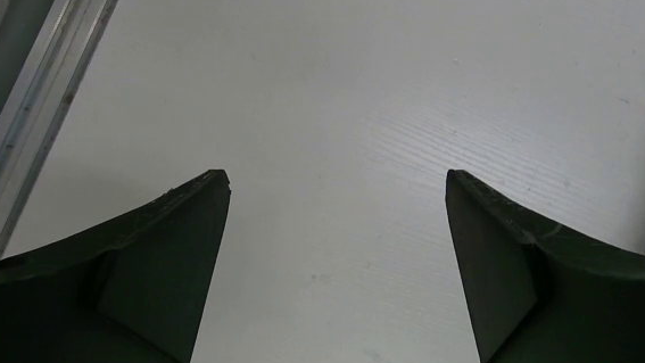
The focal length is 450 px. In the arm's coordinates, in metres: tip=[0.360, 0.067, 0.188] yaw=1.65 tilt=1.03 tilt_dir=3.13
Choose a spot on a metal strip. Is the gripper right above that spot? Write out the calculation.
Metal strip: at (25, 130)
Where the gripper would land: (304, 186)
Offset right in the picture ≈ -0.192 m
Offset up in the picture ≈ 0.038 m
Picture right, in the arm's axes = (cos(yaw), sin(yaw)) = (cos(1.65), sin(1.65)) = (-0.079, 0.997)
Picture up, in the arm's axes = (-sin(yaw), cos(yaw)) = (-0.997, -0.079)
Move = offset right · picture right + offset up · picture up = -0.192 · (-0.079, 0.997) + 0.038 · (-0.997, -0.079) = (-0.023, -0.194) m
New position = tip + move = (0.360, 0.067) + (-0.023, -0.194) = (0.337, -0.127) m
Length of the move = √((-0.023)² + (-0.194)²) = 0.195 m
Lined up (within 0.02 m)? 0.195 ≥ 0.02, so no
